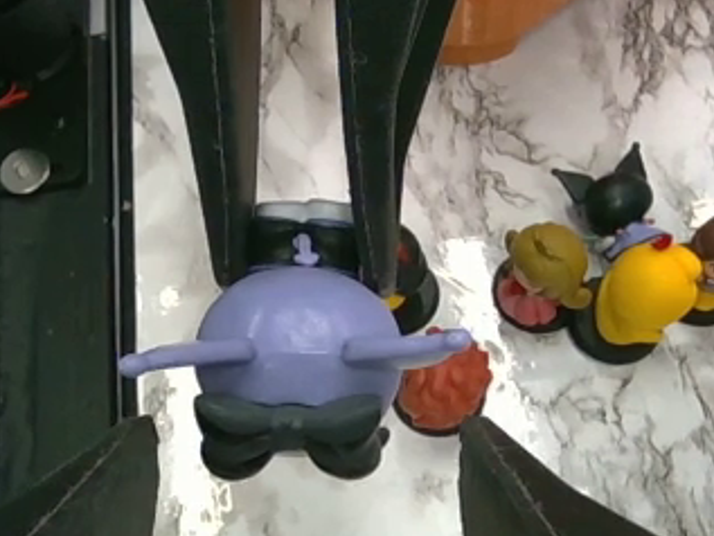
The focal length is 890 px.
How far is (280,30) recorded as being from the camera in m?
0.548

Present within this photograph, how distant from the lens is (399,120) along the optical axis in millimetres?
152

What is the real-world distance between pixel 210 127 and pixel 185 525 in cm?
30.9

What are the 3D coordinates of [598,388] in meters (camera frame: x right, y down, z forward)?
(0.118, 0.059, 0.431)

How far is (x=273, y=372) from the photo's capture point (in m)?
0.140

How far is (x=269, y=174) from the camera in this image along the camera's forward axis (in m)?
0.502

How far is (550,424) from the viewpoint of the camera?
425 millimetres

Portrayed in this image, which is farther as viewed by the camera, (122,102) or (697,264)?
(122,102)

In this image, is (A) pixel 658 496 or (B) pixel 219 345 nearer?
(B) pixel 219 345

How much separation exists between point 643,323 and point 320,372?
29.7 centimetres

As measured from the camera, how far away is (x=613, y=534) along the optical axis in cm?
9.2

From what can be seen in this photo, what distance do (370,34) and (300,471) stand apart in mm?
315

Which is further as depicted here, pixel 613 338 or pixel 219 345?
pixel 613 338

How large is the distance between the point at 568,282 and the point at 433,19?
27.6 cm

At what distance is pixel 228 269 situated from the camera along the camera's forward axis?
16.5 centimetres

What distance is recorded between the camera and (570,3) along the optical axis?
0.539 metres

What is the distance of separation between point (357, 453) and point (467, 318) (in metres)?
0.319

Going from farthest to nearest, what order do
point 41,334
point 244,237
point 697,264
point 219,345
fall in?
1. point 41,334
2. point 697,264
3. point 244,237
4. point 219,345

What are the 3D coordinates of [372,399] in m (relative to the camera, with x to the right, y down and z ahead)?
(0.002, 0.021, 0.140)

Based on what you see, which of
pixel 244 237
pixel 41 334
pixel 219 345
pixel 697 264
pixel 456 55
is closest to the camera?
pixel 219 345

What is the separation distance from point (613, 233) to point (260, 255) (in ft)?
1.032

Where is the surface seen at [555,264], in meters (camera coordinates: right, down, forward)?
(0.090, -0.001, 0.403)

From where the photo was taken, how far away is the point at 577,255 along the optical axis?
16.04 inches
